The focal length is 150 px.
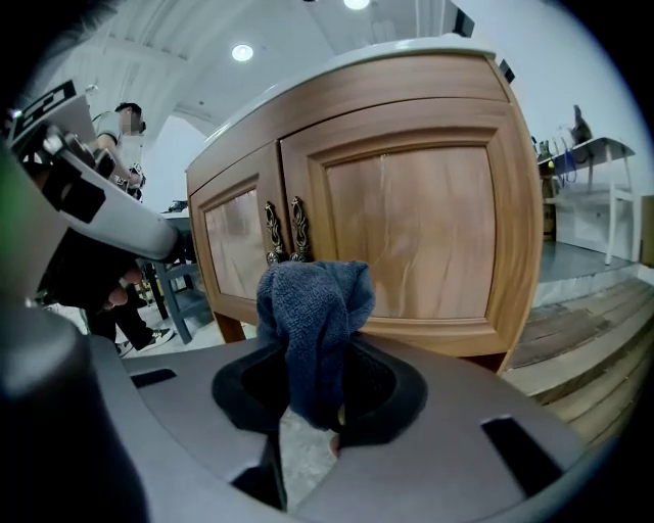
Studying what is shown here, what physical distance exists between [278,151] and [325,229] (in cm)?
11.7

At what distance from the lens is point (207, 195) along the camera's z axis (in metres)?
0.242

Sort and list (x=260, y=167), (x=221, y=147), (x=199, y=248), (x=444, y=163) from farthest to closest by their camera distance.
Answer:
(x=199, y=248) → (x=221, y=147) → (x=260, y=167) → (x=444, y=163)

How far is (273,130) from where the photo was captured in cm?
16.2

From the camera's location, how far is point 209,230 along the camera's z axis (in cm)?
27.3

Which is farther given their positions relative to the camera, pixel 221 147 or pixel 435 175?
pixel 221 147

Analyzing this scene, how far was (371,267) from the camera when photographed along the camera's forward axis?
16.3cm

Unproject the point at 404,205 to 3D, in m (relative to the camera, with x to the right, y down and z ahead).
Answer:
(0.077, -0.050, 0.136)

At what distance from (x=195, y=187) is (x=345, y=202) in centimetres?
33.0

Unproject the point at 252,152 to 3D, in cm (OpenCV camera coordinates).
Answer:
(-10.3, -14.8, 18.2)

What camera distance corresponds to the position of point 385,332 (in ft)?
0.531

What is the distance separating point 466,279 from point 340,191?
0.161 m

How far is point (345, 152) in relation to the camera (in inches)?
5.53

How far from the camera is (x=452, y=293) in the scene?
0.132 metres

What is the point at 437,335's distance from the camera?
0.138 m

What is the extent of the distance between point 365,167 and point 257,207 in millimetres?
154

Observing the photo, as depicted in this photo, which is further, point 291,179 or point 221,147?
point 221,147
